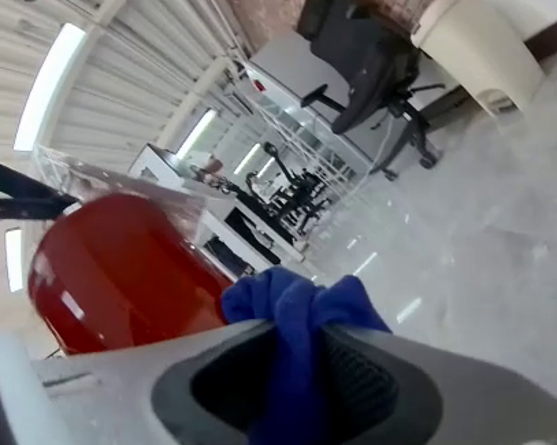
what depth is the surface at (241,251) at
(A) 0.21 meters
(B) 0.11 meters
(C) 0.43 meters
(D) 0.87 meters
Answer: (D) 0.87 meters
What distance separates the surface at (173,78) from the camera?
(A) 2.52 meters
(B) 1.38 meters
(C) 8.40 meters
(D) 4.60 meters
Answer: (A) 2.52 meters
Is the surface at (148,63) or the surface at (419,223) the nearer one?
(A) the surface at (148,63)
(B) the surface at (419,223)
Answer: (B) the surface at (419,223)
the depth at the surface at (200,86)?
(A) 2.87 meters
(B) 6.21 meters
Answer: (A) 2.87 meters
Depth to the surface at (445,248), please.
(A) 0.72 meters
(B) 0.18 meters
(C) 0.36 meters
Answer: (C) 0.36 meters
